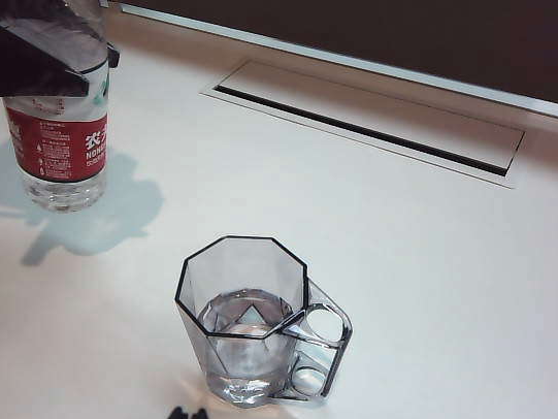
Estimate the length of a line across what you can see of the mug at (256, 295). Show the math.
True size ≈ 12.5 cm
Edge pixels: (233, 236), (297, 400)
Size in the image = √((297 − 233)² + (400 − 236)²) = 176 px
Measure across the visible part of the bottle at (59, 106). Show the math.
True size ≈ 6.4 cm
Edge pixels: (6, 110), (107, 104)
Size in the image = √((107 − 6)² + (110 − 104)²) = 101 px
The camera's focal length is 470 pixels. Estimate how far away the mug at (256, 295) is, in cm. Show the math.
Depth = focal length × true size / size in the image = 470 × 12.5 / 176 = 33.4 cm
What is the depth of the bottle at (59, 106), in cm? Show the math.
Depth = focal length × true size / size in the image = 470 × 6.4 / 101 = 29.8 cm
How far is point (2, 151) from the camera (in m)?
0.56
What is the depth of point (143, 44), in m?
0.74
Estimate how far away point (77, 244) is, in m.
0.45
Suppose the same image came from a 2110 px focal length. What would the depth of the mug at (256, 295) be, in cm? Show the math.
Depth = focal length × true size / size in the image = 2110 × 12.5 / 176 = 149.9 cm
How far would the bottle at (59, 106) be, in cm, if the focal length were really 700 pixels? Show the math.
Depth = focal length × true size / size in the image = 700 × 6.4 / 101 = 44.4 cm
